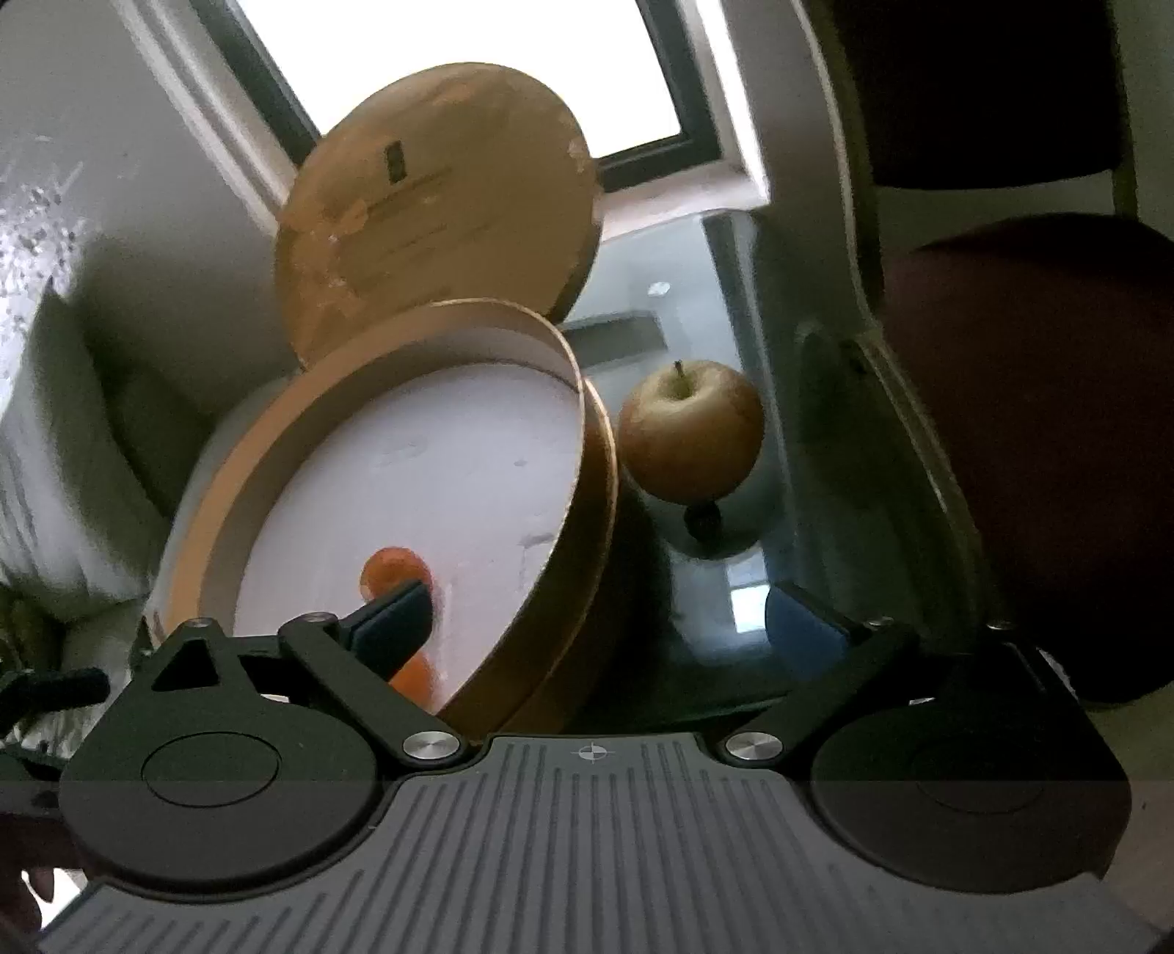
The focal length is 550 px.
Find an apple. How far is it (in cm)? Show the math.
Location: (690, 422)
Opposite edges: (618, 432), (763, 432)
Size in pixels = 763 − 618 = 145 px
Real size ≈ 7.8 cm
Depth = focal length × real size / size in pixels = 550 × 7.8 / 145 = 29.6 cm
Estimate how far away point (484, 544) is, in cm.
31.8
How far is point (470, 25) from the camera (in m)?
0.44
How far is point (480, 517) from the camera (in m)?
0.33
